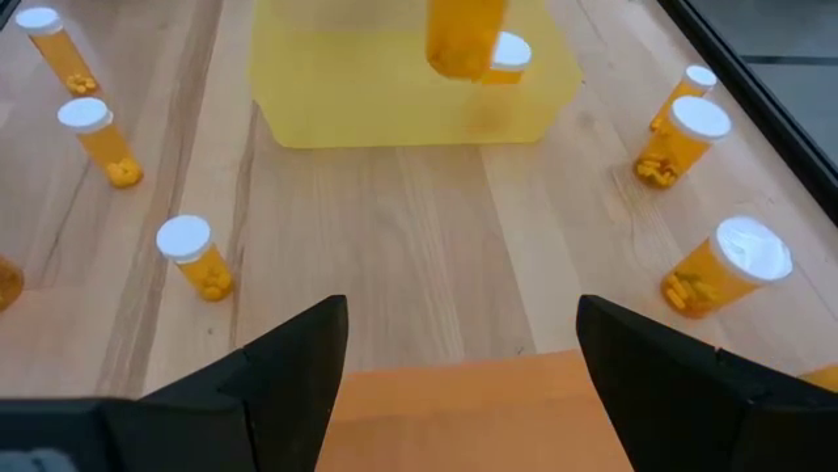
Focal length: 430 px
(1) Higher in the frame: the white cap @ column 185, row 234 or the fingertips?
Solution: The white cap @ column 185, row 234.
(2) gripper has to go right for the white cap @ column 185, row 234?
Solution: No.
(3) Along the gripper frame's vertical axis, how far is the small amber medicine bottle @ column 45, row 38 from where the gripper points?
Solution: Up by 8.4cm.
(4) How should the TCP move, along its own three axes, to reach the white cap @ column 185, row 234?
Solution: Left by 13.6cm, down by 2.0cm and forward by 11.4cm.
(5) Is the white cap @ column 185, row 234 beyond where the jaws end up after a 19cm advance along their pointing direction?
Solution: No.
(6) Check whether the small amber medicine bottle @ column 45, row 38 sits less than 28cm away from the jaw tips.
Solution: No.
